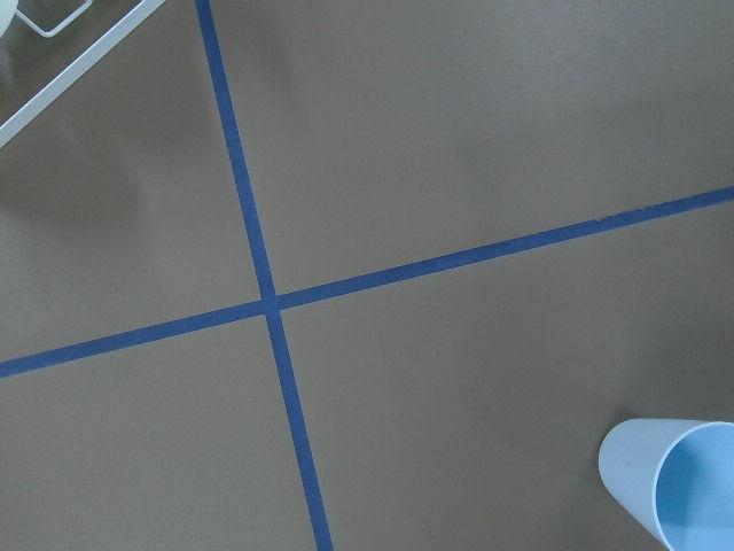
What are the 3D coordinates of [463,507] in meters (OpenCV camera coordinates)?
(0.063, 0.150, 0.350)

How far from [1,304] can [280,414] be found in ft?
0.655

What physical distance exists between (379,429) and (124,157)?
254 mm

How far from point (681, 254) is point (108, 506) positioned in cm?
42.2

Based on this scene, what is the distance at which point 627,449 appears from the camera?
316mm

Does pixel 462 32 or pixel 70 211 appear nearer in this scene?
pixel 70 211

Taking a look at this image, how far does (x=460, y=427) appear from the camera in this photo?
355mm

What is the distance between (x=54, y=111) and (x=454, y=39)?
28.6 cm

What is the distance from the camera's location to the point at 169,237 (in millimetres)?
363

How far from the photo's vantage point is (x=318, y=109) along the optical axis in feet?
1.234

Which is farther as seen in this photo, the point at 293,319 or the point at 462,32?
the point at 462,32

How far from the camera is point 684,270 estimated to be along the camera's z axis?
0.373 meters

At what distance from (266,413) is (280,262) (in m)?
0.101

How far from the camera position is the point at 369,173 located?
1.222 feet

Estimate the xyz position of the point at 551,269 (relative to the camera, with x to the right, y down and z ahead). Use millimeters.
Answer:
(127, -7, 369)

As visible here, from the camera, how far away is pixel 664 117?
38.5 cm

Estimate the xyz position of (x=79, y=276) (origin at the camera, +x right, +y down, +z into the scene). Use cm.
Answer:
(-19.3, -0.2, 35.8)

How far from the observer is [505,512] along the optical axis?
351 millimetres

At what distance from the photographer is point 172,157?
1.209ft

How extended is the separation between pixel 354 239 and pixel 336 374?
0.304 feet
